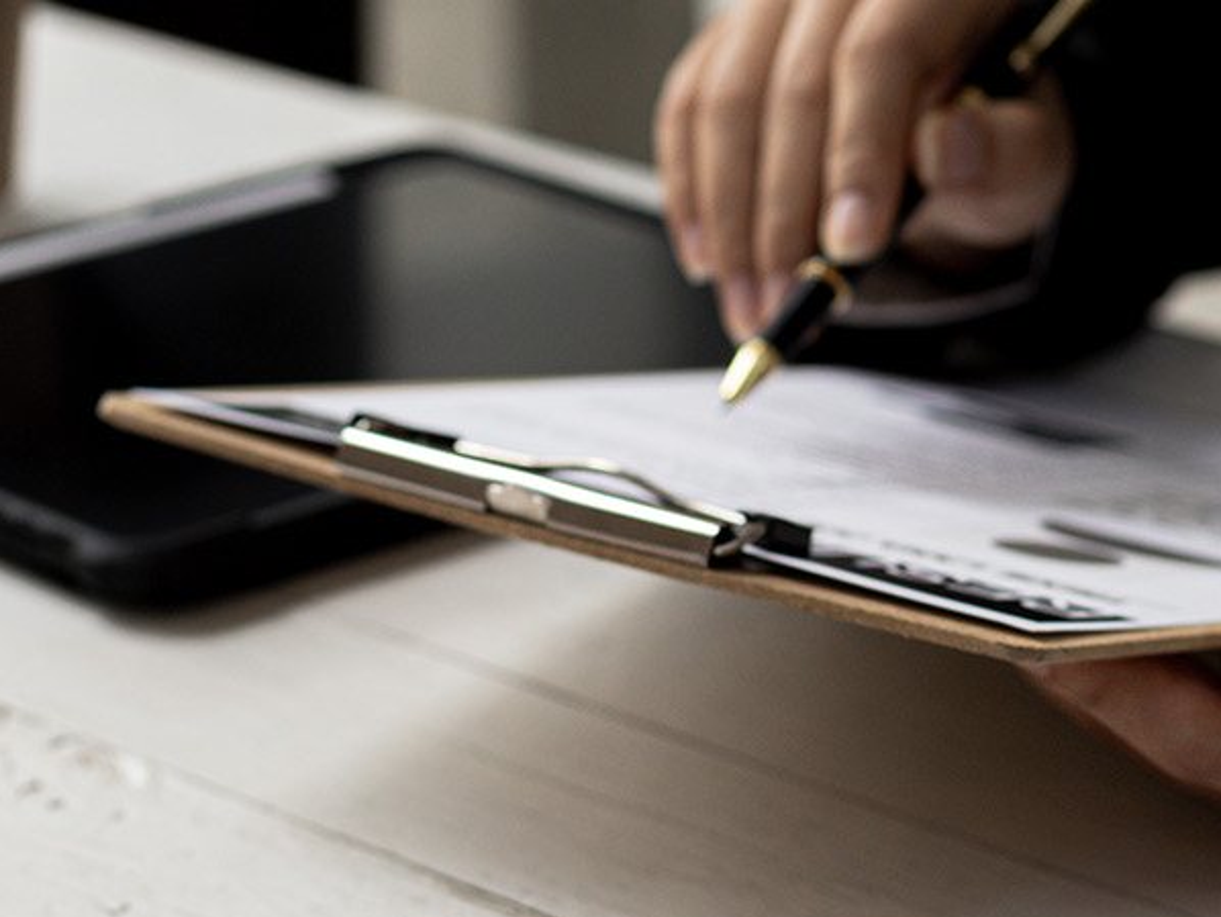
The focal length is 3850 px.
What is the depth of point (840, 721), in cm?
72.6
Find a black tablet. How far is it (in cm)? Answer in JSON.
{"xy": [188, 311], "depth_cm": 88.7}
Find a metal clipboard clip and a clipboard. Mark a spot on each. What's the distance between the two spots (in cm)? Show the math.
Metal clipboard clip: pixel (556, 497), depth ~ 64.8 cm
Clipboard: pixel (601, 529), depth ~ 64.6 cm
Gap in the image plane ~ 0.9 cm
Depth gap = 64.8 - 64.6 = 0.2 cm
Straight-line distance = sqrt(gap in the image plane**2 + depth gap**2) = sqrt(0.9**2 + 0.2**2) = 0.9 cm
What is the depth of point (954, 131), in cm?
84.9
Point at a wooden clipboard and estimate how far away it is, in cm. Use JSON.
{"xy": [699, 574], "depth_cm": 63.3}
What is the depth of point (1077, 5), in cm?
84.4
